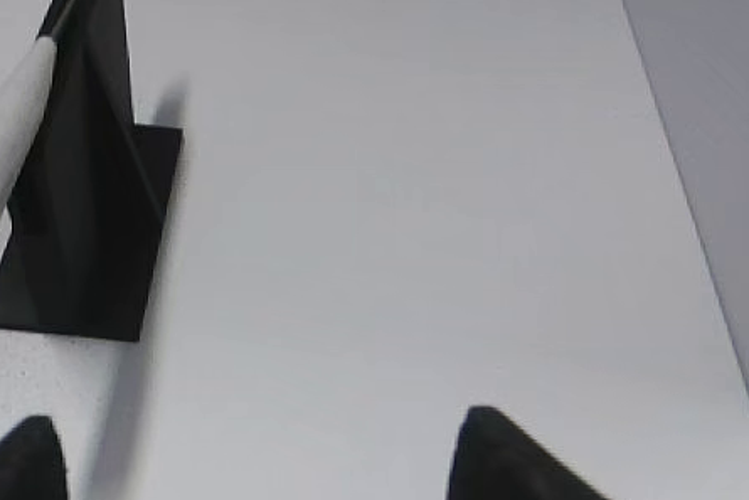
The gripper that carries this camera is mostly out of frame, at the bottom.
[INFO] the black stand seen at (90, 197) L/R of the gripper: Left
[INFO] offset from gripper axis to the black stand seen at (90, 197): 7.7 cm left and 4.3 cm down
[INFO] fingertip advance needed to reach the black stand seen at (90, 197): 28.2 cm
